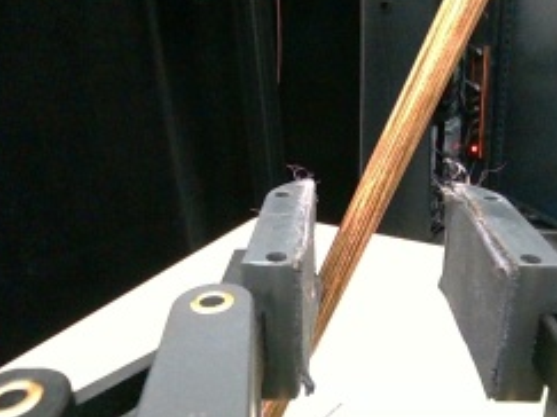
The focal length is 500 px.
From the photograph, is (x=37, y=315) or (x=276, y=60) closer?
(x=37, y=315)

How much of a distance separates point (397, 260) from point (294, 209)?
0.448 metres

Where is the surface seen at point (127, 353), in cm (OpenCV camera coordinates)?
(-12.5, 12.2, 43.5)

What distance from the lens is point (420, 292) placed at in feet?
1.505

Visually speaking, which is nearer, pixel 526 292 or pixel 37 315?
pixel 526 292

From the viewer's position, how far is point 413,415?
313 mm

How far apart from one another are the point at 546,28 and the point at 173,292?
154.1cm

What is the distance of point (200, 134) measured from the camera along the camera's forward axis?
1400 millimetres

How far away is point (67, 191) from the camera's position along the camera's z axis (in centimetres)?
117.6

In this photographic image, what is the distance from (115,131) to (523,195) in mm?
1417

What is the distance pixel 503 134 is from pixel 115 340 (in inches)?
69.05

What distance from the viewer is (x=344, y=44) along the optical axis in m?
1.319

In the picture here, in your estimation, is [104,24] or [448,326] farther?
[104,24]

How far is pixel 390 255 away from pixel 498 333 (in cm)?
46.3

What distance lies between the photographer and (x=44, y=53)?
1.077 m

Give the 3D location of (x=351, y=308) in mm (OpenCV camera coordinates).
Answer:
(68, 91, 449)

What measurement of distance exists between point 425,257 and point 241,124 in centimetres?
105.5

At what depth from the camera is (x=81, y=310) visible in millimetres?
1258

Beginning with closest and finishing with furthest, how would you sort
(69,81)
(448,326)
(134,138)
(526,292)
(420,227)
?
(526,292), (448,326), (69,81), (134,138), (420,227)

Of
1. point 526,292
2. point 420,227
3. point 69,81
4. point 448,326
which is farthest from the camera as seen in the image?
point 420,227

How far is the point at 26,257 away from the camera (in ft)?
3.750

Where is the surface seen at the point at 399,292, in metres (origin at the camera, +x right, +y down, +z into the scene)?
(0.116, 0.080, 0.464)

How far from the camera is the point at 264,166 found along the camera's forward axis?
1.499 meters
